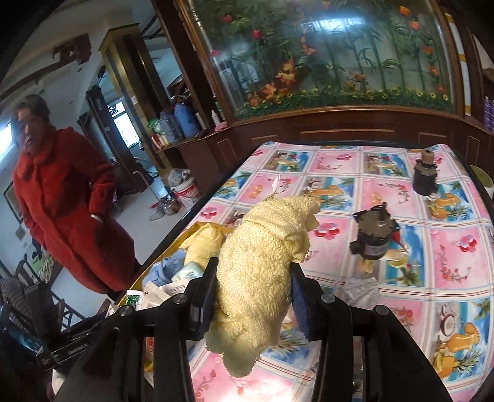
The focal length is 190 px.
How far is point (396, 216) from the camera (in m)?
0.29
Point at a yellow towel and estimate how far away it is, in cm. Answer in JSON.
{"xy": [262, 278], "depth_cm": 9.2}
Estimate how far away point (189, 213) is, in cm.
53.6
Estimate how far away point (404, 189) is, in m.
0.33
